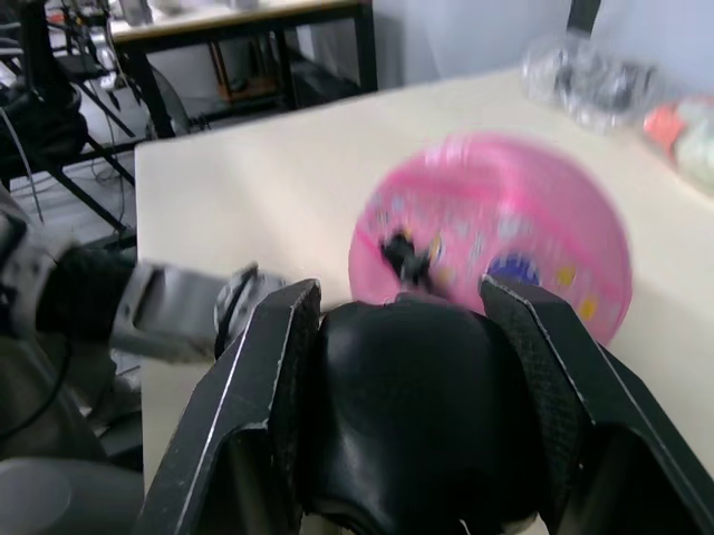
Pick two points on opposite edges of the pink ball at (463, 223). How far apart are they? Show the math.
Real span ≈ 16.0 cm
Endpoints: (366, 207), (627, 252)
Span in the image = √((627 − 366)² + (252 − 207)²) = 265 px
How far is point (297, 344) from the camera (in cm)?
7.4
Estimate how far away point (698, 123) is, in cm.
50.5
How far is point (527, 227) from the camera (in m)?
0.225
